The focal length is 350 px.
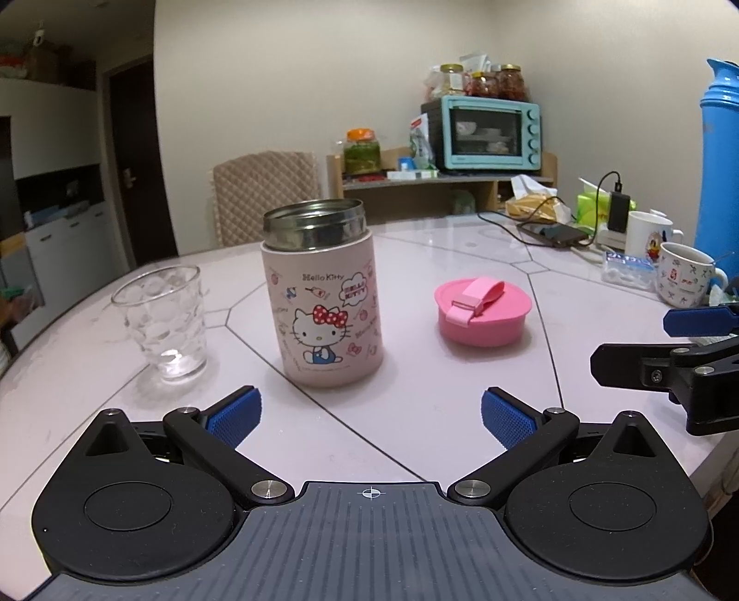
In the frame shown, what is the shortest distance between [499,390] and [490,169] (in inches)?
52.27

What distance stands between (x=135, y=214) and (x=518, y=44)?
10.313ft

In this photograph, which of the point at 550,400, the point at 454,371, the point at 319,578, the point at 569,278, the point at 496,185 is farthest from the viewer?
the point at 496,185

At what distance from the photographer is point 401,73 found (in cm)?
125.9

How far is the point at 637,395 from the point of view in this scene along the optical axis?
209 millimetres

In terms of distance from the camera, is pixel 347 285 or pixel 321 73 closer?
pixel 347 285

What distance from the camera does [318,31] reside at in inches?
44.24

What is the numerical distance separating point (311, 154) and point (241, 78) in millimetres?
494

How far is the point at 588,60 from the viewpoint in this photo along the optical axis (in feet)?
2.641

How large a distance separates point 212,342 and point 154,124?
9.638ft

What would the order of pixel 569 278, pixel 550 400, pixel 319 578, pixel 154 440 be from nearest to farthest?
pixel 319 578
pixel 154 440
pixel 550 400
pixel 569 278

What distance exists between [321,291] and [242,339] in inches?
6.18

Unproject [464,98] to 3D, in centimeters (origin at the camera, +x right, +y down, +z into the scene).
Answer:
(34.9, -77.0, 109.3)

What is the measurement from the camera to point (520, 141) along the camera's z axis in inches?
47.25

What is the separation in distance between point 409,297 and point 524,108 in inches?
47.37

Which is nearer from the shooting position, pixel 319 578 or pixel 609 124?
pixel 319 578

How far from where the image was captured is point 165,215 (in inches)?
99.24

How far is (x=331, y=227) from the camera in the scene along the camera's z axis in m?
0.220

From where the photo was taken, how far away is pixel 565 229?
573 mm

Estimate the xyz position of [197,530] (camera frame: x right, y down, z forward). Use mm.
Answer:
(-30, 39, 45)

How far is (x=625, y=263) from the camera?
378 mm

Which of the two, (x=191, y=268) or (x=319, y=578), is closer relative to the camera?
(x=319, y=578)

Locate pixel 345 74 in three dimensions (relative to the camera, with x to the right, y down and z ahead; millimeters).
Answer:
(-109, -975, 1229)
